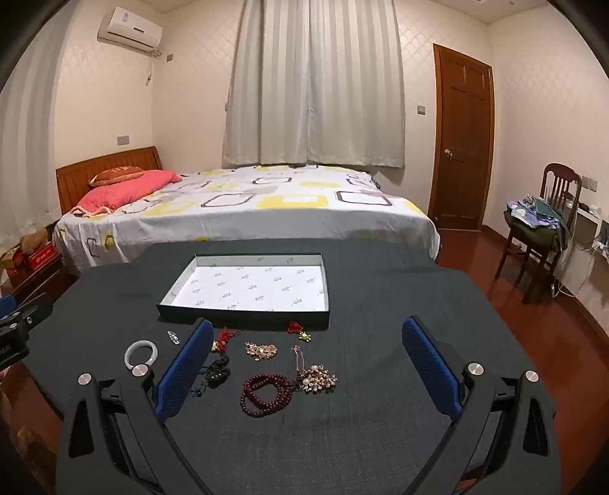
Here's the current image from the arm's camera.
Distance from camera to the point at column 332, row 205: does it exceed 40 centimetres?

yep

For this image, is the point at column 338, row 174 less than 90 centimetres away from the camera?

nope

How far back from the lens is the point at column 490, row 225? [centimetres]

about 213.0 centimetres

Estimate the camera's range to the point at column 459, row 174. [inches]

about 77.1 inches

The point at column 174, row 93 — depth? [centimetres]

about 166.1 centimetres

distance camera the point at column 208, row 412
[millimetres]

about 227 millimetres

